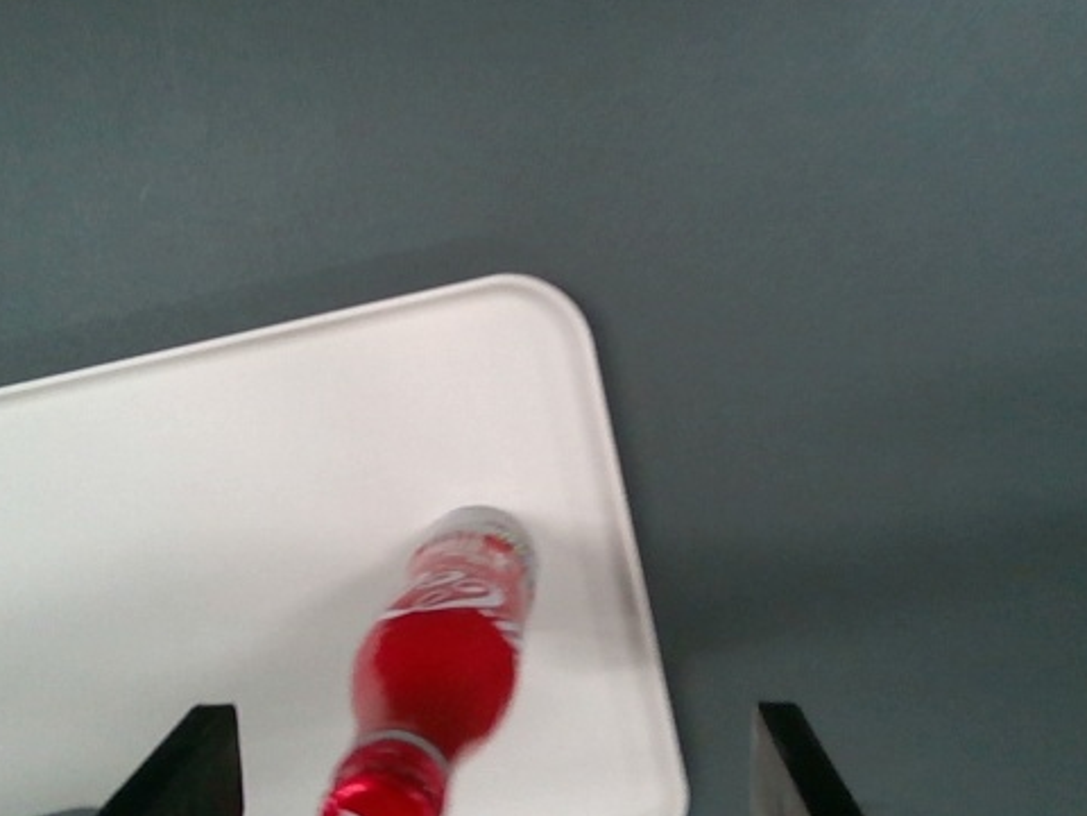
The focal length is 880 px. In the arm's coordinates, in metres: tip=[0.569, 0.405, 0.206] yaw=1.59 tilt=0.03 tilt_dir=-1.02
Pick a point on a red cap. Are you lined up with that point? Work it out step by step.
Red cap: pixel (383, 803)
Spot straight below the gripper: (536, 472)
Error right in the image ~ -0.029 m
Error up in the image ~ -0.040 m
Image right, in the arm's axes = (cos(yaw), sin(yaw)) = (cos(1.59), sin(1.59)) = (-0.019, 1.000)
Image up, in the arm's axes = (-sin(yaw), cos(yaw)) = (-1.000, -0.019)
Move = error right * image right + error up * image up = -0.029 * (-0.019, 1.000) + (-0.040) * (-1.000, -0.019) = (0.041, -0.028) m
New position = tip + move = (0.569, 0.405) + (0.041, -0.028) = (0.610, 0.377) m
Distance to move = sqrt(0.041**2 + (-0.028)**2) = 0.050 m
Lined up (within 0.02 m)? 0.050 >= 0.02, so no
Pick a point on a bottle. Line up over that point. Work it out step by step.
Bottle: pixel (433, 674)
Spot straight below the gripper: (536, 472)
Error right in the image ~ -0.024 m
Error up in the image ~ -0.030 m
Image right, in the arm's axes = (cos(yaw), sin(yaw)) = (cos(1.59), sin(1.59)) = (-0.019, 1.000)
Image up, in the arm's axes = (-sin(yaw), cos(yaw)) = (-1.000, -0.019)
Move = error right * image right + error up * image up = -0.024 * (-0.019, 1.000) + (-0.030) * (-1.000, -0.019) = (0.030, -0.023) m
New position = tip + move = (0.569, 0.405) + (0.030, -0.023) = (0.599, 0.382) m
Distance to move = sqrt(0.030**2 + (-0.023)**2) = 0.038 m
Lined up before the move (within 0.02 m)? 0.038 >= 0.02, so no
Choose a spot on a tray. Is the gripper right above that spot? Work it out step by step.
Tray: pixel (62, 561)
Spot straight below the gripper: (536, 472)
Error right in the image ~ -0.209 m
Error up in the image ~ -0.036 m
Image right, in the arm's axes = (cos(yaw), sin(yaw)) = (cos(1.59), sin(1.59)) = (-0.019, 1.000)
Image up, in the arm's axes = (-sin(yaw), cos(yaw)) = (-1.000, -0.019)
Move = error right * image right + error up * image up = -0.209 * (-0.019, 1.000) + (-0.036) * (-1.000, -0.019) = (0.040, -0.208) m
New position = tip + move = (0.569, 0.405) + (0.040, -0.208) = (0.609, 0.197) m
Distance to move = sqrt(0.040**2 + (-0.208)**2) = 0.212 m
Lined up (within 0.02 m)? 0.212 >= 0.02, so no
